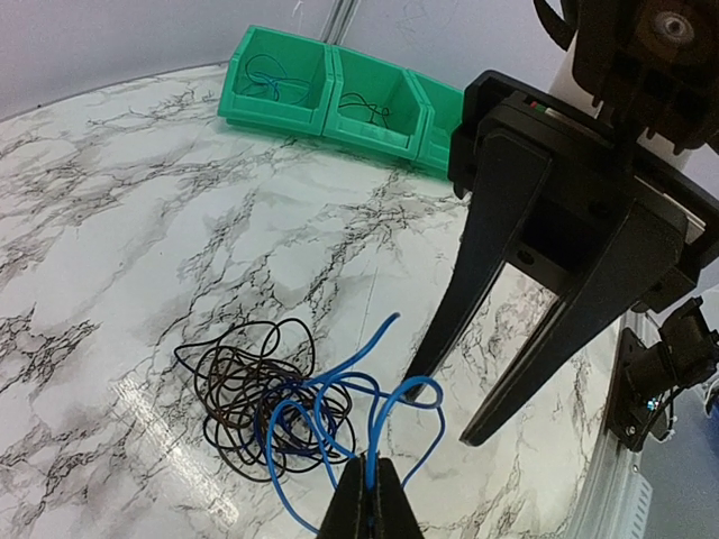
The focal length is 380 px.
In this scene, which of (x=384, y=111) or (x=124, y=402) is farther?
(x=384, y=111)

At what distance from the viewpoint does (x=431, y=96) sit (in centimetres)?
55.2

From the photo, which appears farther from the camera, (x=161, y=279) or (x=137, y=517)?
(x=161, y=279)

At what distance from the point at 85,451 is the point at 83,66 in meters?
0.46

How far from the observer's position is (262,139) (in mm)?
407

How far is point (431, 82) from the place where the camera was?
0.53 m

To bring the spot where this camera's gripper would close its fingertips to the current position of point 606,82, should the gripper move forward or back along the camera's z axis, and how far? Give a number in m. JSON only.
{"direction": "back", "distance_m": 0.031}

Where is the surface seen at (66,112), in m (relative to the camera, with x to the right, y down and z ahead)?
(-0.348, -0.191, 0.317)

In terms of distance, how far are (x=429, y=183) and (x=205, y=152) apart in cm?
28.0

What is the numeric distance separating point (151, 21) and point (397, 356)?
518 millimetres

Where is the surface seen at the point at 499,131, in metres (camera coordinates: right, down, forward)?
(0.037, -0.040, 0.095)

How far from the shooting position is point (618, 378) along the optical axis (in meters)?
0.39

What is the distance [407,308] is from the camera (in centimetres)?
33.6

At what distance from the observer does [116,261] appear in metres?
0.25

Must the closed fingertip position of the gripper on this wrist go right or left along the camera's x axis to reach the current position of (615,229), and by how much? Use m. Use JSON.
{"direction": "right", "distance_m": 0.065}

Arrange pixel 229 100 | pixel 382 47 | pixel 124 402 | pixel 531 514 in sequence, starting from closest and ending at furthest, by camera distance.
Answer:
1. pixel 124 402
2. pixel 531 514
3. pixel 229 100
4. pixel 382 47

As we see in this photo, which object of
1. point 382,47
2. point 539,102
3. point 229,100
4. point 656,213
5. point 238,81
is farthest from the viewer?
point 382,47

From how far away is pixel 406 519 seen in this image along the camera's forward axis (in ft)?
0.21

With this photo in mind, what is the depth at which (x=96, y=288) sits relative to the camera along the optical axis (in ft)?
0.76

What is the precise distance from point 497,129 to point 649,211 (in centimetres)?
4.8

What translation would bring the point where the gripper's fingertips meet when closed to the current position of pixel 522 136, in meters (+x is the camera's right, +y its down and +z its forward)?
(0.042, -0.092, 0.001)

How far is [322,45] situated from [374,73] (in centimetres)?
9.0

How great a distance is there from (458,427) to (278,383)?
14.6 centimetres

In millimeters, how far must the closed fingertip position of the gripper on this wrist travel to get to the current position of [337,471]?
155

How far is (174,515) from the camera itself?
0.17 meters

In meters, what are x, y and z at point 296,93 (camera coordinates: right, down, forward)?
(-0.102, -0.264, 0.497)
